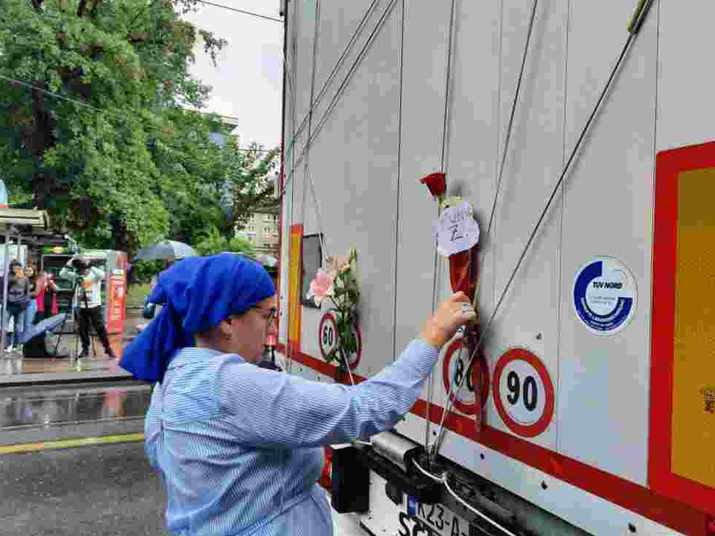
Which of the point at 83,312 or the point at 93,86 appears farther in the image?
the point at 93,86

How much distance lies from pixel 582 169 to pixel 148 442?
55.6 inches

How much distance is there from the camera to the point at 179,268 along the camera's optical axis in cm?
157

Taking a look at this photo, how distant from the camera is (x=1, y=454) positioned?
5552 millimetres

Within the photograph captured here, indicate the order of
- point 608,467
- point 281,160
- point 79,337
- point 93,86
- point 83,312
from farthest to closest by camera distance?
point 93,86
point 79,337
point 83,312
point 281,160
point 608,467

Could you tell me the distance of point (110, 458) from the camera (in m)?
5.47

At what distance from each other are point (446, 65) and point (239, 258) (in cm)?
80

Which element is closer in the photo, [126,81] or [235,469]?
[235,469]

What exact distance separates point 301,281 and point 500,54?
155 cm

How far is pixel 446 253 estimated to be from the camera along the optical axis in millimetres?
1548

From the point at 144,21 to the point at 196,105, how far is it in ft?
14.2

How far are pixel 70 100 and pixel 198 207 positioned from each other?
953 cm

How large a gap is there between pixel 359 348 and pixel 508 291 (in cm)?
84

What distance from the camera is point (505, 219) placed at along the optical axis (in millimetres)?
1400

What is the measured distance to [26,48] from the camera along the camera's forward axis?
579 inches

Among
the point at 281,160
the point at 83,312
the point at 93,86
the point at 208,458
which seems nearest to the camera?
the point at 208,458

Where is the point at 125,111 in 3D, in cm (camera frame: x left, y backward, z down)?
(667, -1681, -450)

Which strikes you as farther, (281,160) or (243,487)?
(281,160)

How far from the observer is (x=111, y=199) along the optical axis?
634 inches

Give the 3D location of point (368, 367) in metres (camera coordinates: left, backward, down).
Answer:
(-0.04, -2.05, 0.35)

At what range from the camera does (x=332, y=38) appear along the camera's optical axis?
8.02ft

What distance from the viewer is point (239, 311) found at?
5.09 ft

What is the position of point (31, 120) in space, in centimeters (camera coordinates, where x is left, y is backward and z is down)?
(936, -1680, -422)
